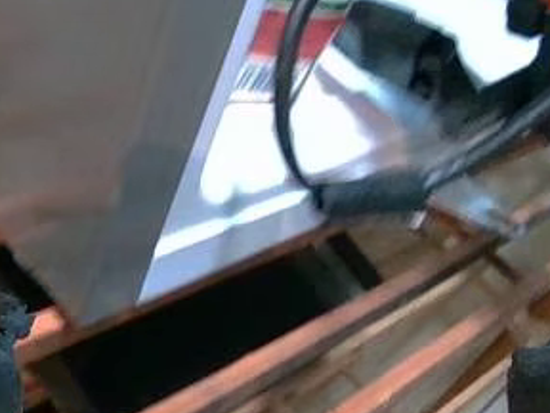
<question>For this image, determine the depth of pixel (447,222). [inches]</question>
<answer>about 13.5 inches</answer>
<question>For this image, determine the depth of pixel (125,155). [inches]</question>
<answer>about 7.1 inches</answer>
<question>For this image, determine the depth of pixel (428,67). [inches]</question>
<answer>about 12.3 inches</answer>
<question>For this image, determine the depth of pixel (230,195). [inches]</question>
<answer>about 9.4 inches</answer>
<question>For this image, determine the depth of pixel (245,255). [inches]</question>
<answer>about 10.1 inches</answer>
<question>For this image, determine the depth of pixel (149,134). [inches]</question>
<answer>about 7.0 inches</answer>
